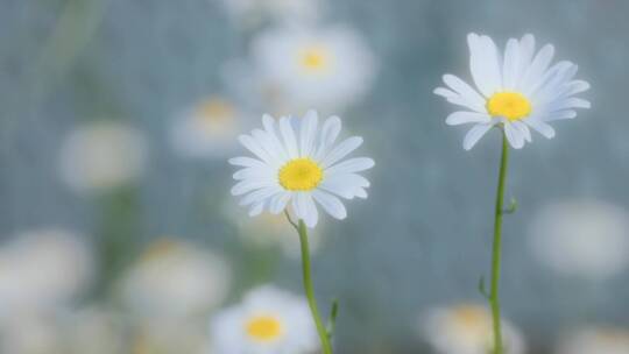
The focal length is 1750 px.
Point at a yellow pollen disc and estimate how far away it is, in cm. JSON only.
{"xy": [301, 175], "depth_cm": 53.0}
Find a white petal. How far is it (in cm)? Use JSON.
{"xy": [485, 64], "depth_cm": 55.1}
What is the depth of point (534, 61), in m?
0.547
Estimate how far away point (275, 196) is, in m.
0.524
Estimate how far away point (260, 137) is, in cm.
53.3
